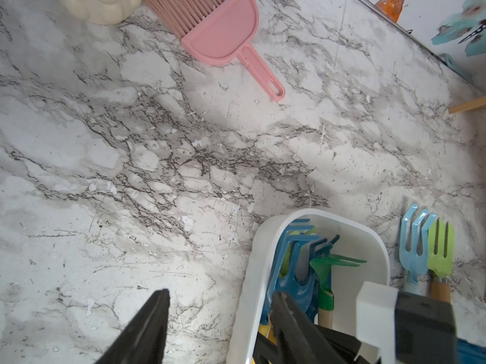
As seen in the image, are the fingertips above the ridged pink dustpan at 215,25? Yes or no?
No.
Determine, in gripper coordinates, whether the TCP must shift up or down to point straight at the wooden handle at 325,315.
Down.
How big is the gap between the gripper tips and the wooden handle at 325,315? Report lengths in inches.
8.8 in.
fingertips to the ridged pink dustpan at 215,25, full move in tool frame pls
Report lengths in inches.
0.2 in left, then 5.5 in up, then 9.7 in forward.
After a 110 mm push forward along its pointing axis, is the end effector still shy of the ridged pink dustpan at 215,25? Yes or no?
Yes.
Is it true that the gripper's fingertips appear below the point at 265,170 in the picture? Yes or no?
Yes.
